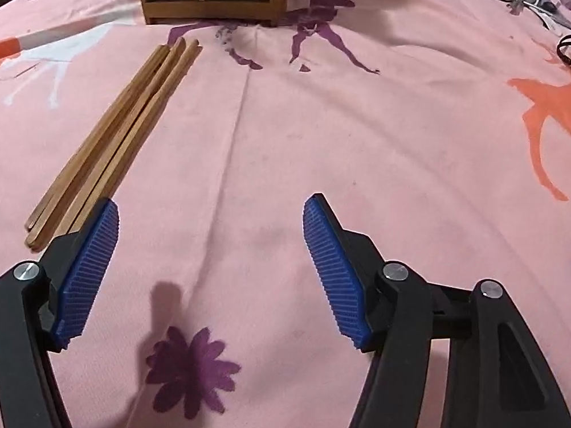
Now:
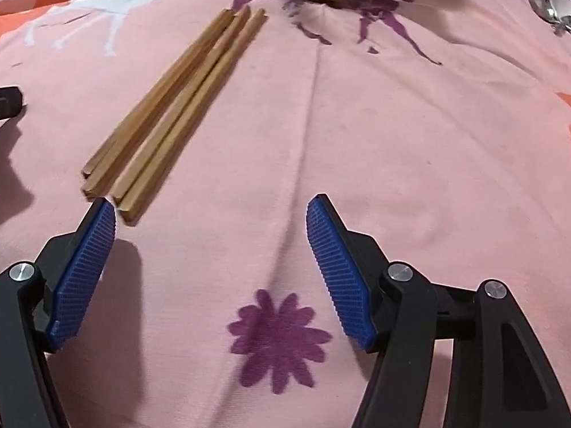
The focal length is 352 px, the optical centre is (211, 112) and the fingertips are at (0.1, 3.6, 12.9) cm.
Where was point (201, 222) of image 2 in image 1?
[125, 266]
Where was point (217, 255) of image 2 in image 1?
[140, 295]
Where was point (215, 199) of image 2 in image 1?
[138, 243]
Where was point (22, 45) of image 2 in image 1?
out of view
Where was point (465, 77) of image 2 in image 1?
[404, 82]
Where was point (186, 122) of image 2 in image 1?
[114, 169]
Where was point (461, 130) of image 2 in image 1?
[392, 142]
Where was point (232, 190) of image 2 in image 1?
[153, 233]
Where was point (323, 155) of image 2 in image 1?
[242, 190]
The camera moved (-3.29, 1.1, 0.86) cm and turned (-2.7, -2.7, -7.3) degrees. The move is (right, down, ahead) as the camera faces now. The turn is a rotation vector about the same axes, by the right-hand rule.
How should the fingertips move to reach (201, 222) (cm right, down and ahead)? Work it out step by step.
In image 1: (125, 266)
Lens distortion: too large to triangulate
Estimated depth ≈ 12.8 cm
Right of the camera ≈ -0.4 cm
Down from the camera ≈ 4.2 cm
From the fingertips = (right, down, depth) - fingertips = (-0.4, 4.2, 12.8) - (0.1, 3.6, 12.9) = (-0.5, 0.6, -0.1) cm
Is that point where the fingertips would close? yes
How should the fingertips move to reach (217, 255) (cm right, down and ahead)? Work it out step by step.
In image 1: (140, 295)
Lens distortion: too large to triangulate
Estimated depth ≈ 11.6 cm
Right of the camera ≈ 0.2 cm
Down from the camera ≈ 5.0 cm
From the fingertips = (right, down, depth) - fingertips = (0.2, 5.0, 11.6) - (0.1, 3.6, 12.9) = (0.1, 1.4, -1.3) cm
Is that point where the fingertips would close? yes
